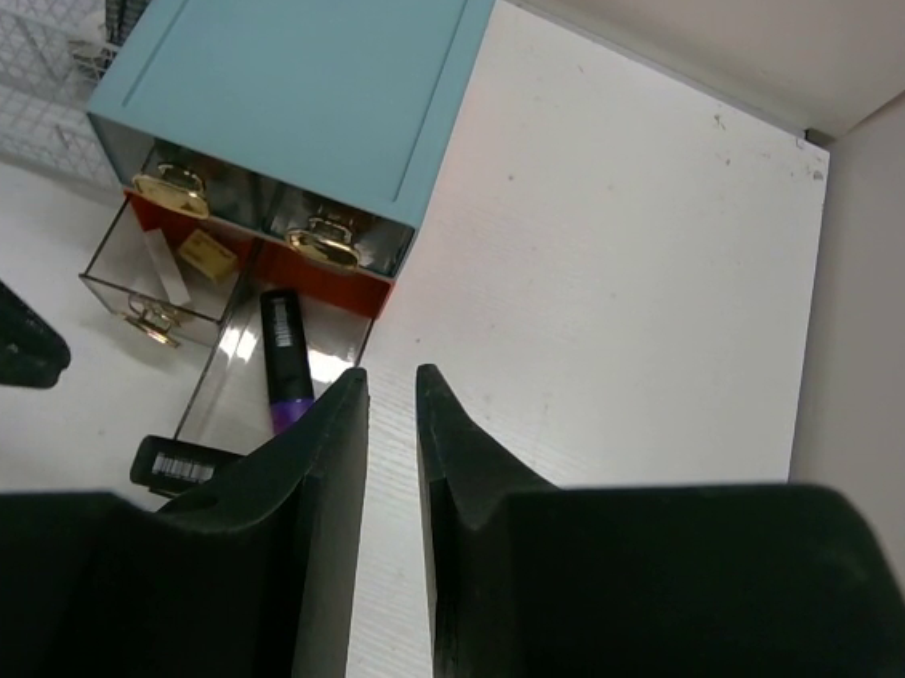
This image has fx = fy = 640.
Q1. How far is the teal drawer box at (277,100) displaced sideways from the gripper fingers?
A1. left 6.0 cm

Q2. How far are the gripper fingertips from the barcode label at (193,470)?
A2. approximately 20.6 cm

